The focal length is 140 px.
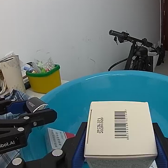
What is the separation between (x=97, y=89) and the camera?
382 millimetres

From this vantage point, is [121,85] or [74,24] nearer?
[121,85]

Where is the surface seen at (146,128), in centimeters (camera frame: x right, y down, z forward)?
(4.5, 3.3, 9.4)

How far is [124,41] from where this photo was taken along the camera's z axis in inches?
36.72

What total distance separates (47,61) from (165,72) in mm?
2459

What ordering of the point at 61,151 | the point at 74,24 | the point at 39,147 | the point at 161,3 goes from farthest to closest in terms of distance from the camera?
1. the point at 161,3
2. the point at 74,24
3. the point at 39,147
4. the point at 61,151

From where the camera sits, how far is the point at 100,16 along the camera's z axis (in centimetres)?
130.4

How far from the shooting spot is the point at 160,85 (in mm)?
304

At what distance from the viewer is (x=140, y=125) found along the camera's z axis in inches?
3.81

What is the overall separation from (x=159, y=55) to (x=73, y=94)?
109.22 inches

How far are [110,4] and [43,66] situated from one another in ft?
4.063

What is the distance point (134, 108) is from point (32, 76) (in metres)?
0.491

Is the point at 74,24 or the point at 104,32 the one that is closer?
the point at 74,24

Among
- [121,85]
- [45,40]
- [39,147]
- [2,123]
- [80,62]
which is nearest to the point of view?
[2,123]

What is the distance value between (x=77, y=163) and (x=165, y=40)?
423.4 centimetres

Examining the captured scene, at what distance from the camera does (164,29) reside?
3312 mm

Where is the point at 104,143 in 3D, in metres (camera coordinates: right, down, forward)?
(0.013, 0.041, 0.091)

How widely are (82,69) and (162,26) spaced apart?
3320mm

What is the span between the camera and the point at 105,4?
1.308m

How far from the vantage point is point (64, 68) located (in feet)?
3.605

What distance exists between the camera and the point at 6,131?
0.399 ft

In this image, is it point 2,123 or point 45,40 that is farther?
point 45,40

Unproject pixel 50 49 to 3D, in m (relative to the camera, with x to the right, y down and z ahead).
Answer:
(-0.241, -0.234, 0.958)
